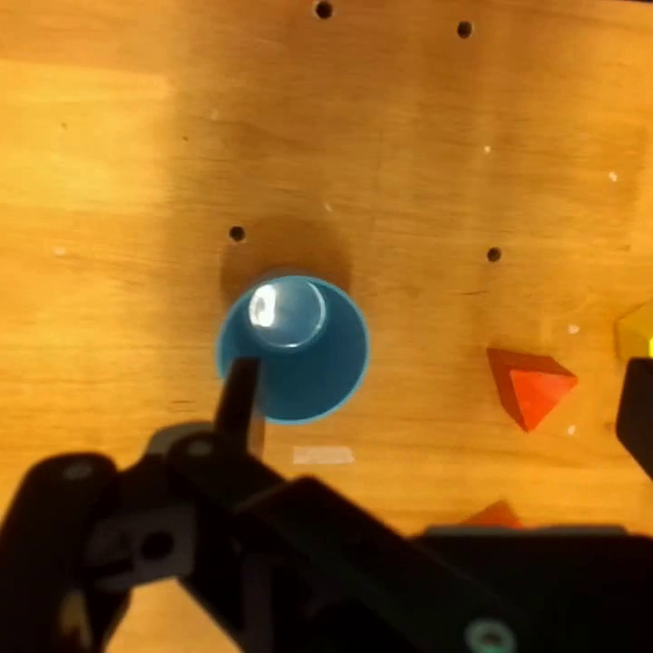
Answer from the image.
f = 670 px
How wide does the triangular red block located at (538, 391) measure (mm)? A rough figure will do. 55mm.
Quick check: how far is the triangular red block located at (538, 391) from the pale strip located at (324, 453) (mm)? A rough figure will do. 145mm.
